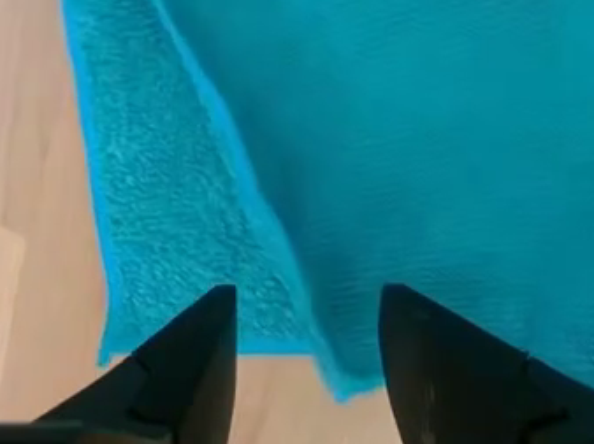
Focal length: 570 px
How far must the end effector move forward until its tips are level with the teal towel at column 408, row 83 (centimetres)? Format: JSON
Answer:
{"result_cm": 4.4}
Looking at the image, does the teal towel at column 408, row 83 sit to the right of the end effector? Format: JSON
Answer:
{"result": true}
